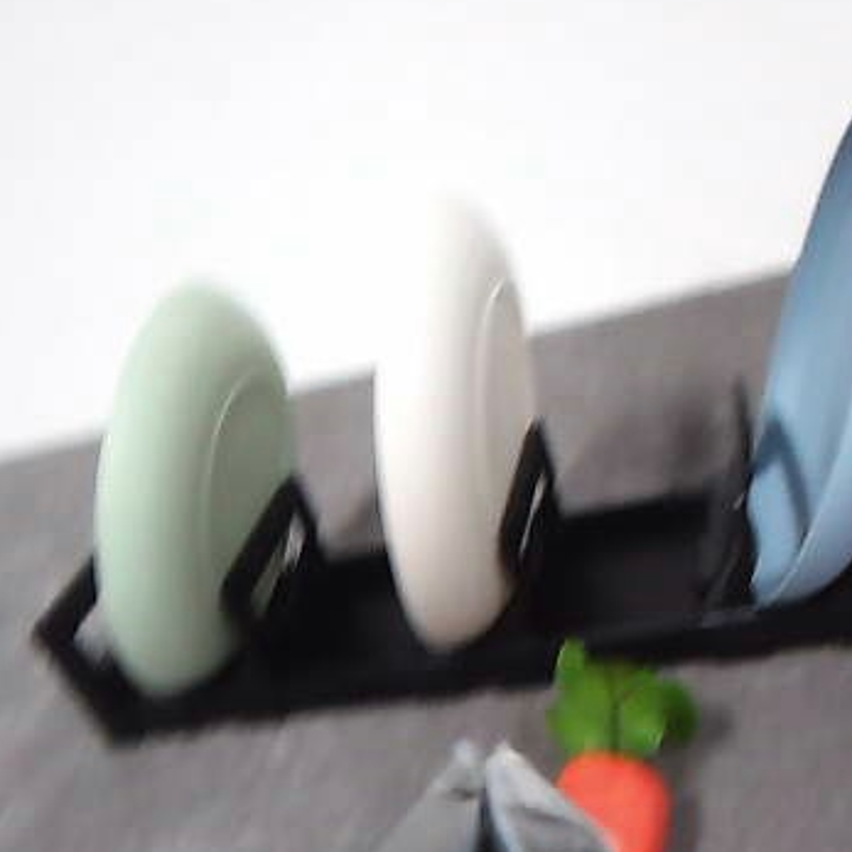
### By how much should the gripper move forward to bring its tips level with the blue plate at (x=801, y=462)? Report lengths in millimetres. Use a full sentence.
Measured along the approach axis, the fingertips are short of the blue plate at (x=801, y=462) by 351 mm.

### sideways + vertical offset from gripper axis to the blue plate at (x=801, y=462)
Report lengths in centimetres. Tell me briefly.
Move the gripper 13.8 cm right and 5.9 cm down.

